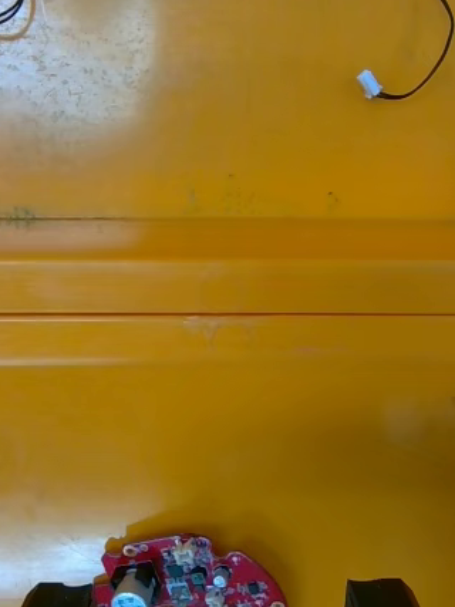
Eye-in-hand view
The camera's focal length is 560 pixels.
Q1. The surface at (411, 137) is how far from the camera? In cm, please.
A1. About 20.7 centimetres from the camera.

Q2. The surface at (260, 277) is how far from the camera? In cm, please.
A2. About 15.3 centimetres from the camera.

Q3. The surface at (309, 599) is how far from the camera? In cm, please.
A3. About 25.7 centimetres from the camera.

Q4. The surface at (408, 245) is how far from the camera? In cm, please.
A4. About 18.3 centimetres from the camera.

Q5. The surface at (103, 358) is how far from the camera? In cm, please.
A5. About 15.6 centimetres from the camera.

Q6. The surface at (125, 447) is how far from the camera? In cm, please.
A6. About 23.3 centimetres from the camera.

